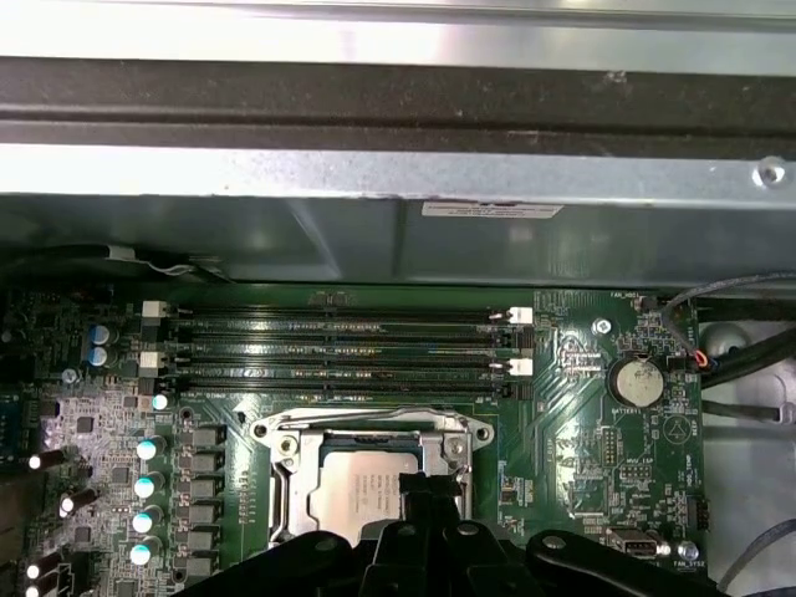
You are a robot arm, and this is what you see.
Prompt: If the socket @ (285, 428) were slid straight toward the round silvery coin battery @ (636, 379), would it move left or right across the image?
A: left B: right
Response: B

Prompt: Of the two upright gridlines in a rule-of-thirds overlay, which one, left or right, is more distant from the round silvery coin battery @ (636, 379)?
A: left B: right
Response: A

